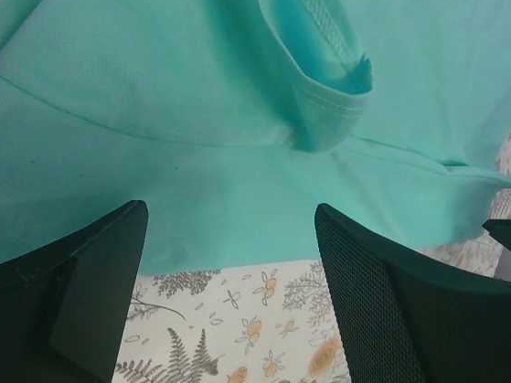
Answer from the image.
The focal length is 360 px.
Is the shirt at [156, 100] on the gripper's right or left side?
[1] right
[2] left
[2]
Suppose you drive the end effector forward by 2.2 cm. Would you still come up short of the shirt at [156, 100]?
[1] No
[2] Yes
[2]
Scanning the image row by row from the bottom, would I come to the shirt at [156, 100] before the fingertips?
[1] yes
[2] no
[2]
